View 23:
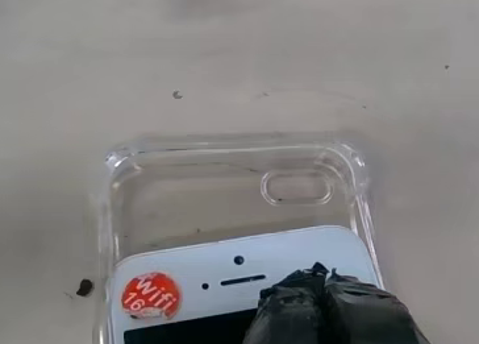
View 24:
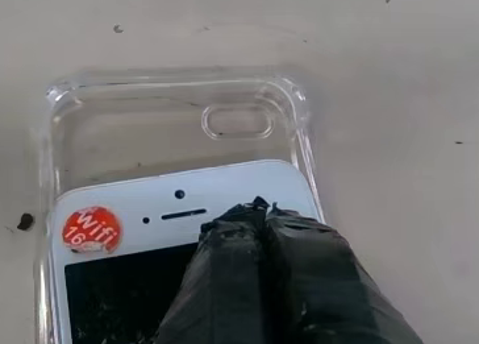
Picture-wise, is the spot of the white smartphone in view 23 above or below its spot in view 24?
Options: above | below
below
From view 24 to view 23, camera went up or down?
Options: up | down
up
